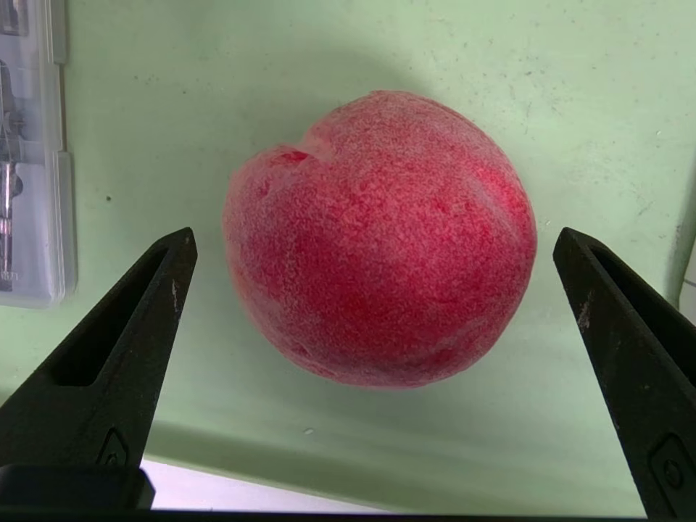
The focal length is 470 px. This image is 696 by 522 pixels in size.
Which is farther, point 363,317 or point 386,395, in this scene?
point 386,395

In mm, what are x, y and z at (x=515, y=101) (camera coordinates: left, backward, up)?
(-50, -142, 48)

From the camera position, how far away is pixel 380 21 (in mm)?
138

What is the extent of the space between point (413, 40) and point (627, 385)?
4.19 inches

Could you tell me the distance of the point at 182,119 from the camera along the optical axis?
0.146m

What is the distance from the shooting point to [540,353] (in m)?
0.162

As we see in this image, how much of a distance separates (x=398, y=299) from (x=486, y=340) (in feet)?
0.090

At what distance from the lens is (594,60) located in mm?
139

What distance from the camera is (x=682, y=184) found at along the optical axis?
147 mm

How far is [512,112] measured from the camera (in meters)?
0.143

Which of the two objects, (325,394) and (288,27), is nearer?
(288,27)

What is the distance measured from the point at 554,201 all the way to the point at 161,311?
12.0cm

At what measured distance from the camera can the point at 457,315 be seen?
8.6 centimetres

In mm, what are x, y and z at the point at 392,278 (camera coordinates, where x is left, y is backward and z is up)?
(-8, -81, -3)

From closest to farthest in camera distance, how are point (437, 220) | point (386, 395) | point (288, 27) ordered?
point (437, 220) → point (288, 27) → point (386, 395)

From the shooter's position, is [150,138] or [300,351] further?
[150,138]

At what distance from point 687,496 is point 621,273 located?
0.143 feet

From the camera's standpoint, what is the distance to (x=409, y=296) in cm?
8.2

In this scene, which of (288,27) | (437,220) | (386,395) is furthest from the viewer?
(386,395)

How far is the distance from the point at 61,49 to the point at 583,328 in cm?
16.4

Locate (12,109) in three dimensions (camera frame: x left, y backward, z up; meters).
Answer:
(0.099, -0.135, 0.045)

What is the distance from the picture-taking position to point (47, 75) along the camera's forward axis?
0.440 feet

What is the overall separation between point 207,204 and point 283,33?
0.057 meters
